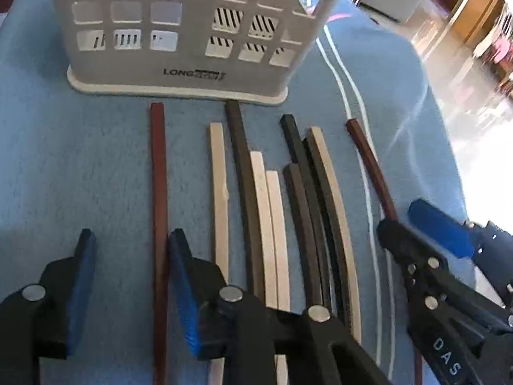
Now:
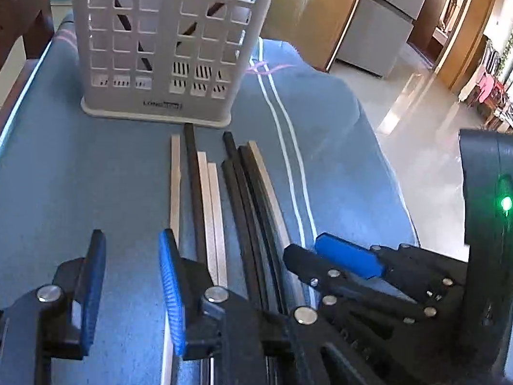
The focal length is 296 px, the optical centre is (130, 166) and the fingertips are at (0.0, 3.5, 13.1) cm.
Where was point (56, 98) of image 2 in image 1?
[28, 70]
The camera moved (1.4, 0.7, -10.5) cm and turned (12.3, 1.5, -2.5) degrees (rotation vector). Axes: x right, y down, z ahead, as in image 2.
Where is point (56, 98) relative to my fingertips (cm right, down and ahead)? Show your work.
Match in image 1: (28, 70)
Lens distortion: too large to triangulate
Estimated depth: about 24.6 cm
Right of the camera: about -6.4 cm
Down from the camera: about -5.9 cm
From the fingertips = (right, down, depth) - fingertips = (-6.4, -5.9, 24.6) - (0.0, 3.5, 13.1) = (-6.4, -9.4, 11.5) cm
Between the fingers? no
